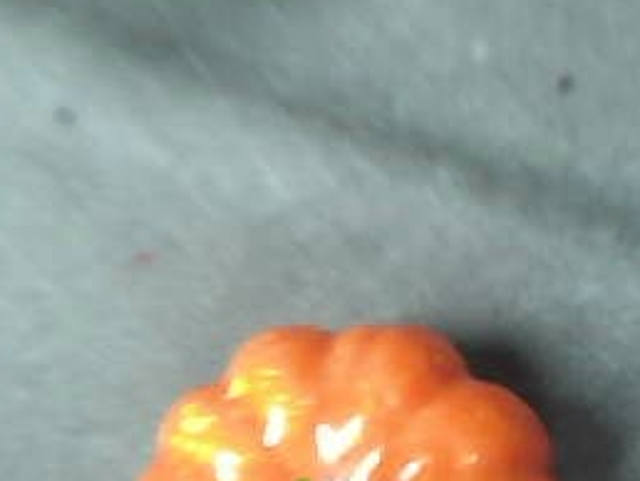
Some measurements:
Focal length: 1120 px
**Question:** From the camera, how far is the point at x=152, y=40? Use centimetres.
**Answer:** Roughly 26.6 cm

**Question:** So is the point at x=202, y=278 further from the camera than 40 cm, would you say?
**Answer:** No

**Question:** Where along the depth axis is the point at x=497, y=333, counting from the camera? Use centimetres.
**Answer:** Roughly 23.0 cm

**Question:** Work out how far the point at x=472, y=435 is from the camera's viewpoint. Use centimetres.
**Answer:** Roughly 17.6 cm

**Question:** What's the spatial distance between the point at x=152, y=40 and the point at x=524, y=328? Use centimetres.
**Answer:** Roughly 11.1 cm

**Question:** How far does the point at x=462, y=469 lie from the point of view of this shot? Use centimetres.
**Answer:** Roughly 17.3 cm

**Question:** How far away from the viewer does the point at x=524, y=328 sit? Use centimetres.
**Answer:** Roughly 22.9 cm

